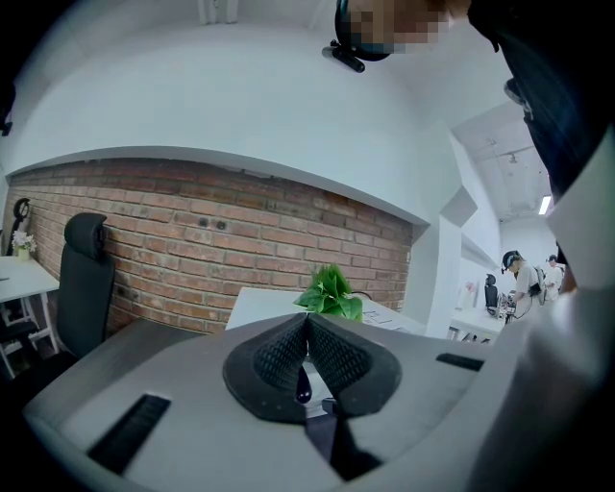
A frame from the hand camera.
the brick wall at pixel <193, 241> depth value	458 mm.
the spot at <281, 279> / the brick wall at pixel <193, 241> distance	365 mm.
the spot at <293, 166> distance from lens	449 mm.
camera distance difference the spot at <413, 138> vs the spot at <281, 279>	154 mm.
